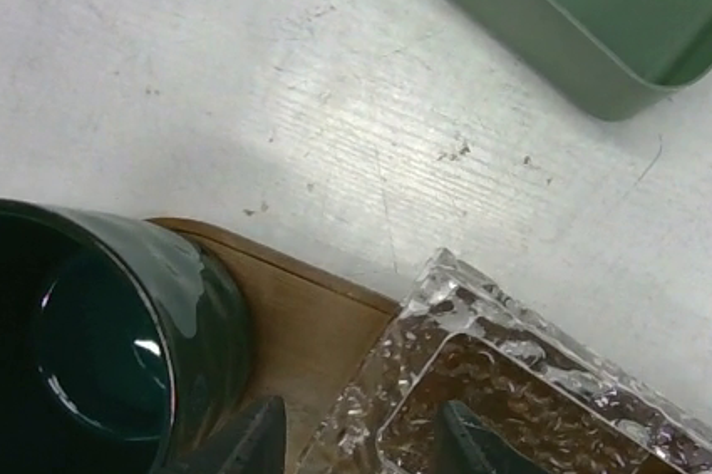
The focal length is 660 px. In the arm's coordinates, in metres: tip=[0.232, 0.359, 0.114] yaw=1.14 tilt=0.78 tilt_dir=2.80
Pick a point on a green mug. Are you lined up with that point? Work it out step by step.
Green mug: at (36, 354)
Where the gripper would land if lowered straight down: (358, 412)
Offset right in the image ≈ -0.119 m
Offset up in the image ≈ 0.003 m
Image right, in the arm's axes = (cos(yaw), sin(yaw)) = (cos(1.14), sin(1.14)) = (0.418, 0.909)
Image up, in the arm's axes = (-sin(yaw), cos(yaw)) = (-0.909, 0.418)
Move = offset right × image right + offset up × image up = -0.119 × (0.418, 0.909) + 0.003 × (-0.909, 0.418) = (-0.052, -0.107) m
Target = tip + move = (0.232, 0.359) + (-0.052, -0.107) = (0.180, 0.252) m
Distance to move = √((-0.052)² + (-0.107)²) = 0.119 m
Lined up (within 0.02 m)? 0.119 ≥ 0.02, so no
